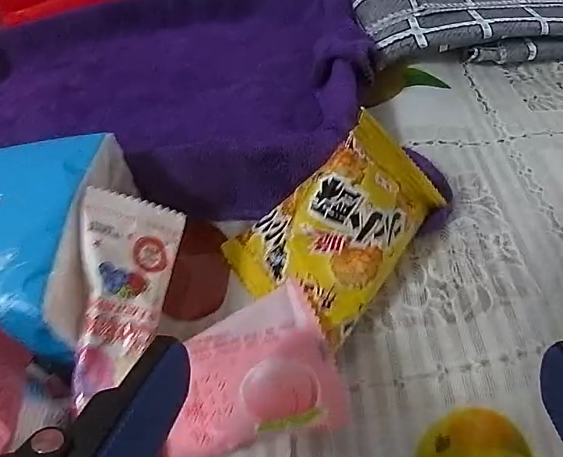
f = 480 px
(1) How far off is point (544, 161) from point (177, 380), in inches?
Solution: 8.0 in
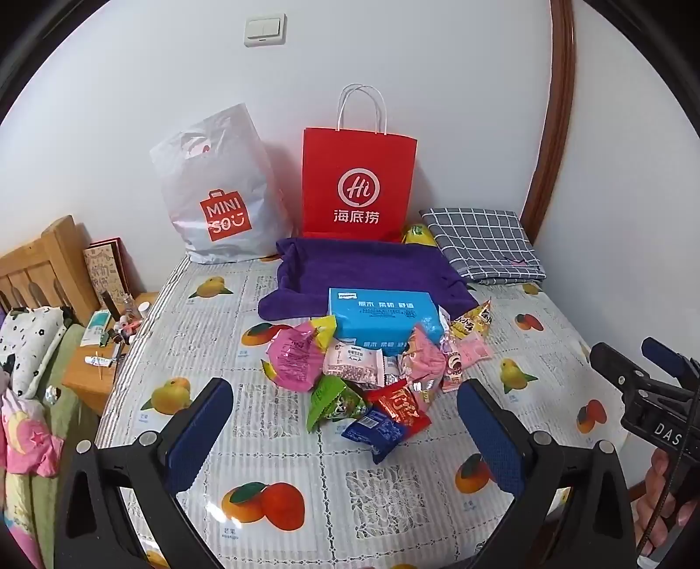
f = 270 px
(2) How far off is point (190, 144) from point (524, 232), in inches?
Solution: 34.4 in
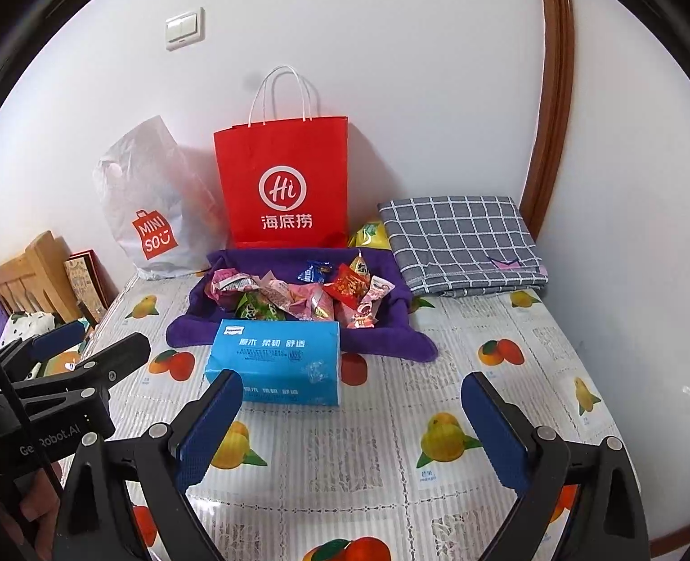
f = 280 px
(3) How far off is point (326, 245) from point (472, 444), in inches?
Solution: 16.3 in
